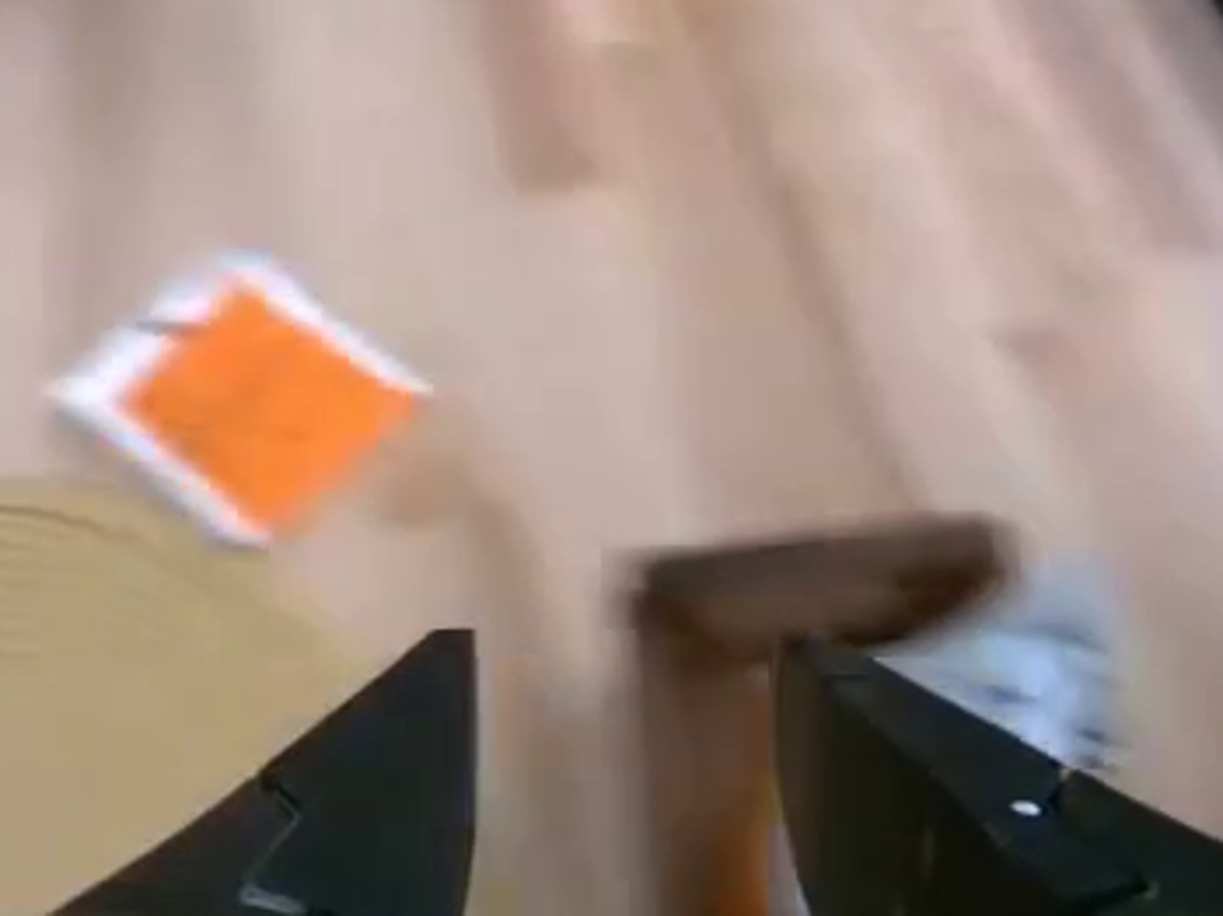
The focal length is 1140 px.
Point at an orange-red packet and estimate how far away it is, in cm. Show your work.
Location: (239, 386)
Edges: (161, 487), (313, 304)
Size in pixels = √((313 − 161)² + (487 − 304)²) = 238 px
True size ≈ 6.8 cm
Depth = focal length × true size / size in pixels = 1140 × 6.8 / 238 = 32.6 cm
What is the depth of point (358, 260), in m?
0.339
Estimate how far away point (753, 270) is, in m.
0.315
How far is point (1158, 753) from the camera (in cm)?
24.5
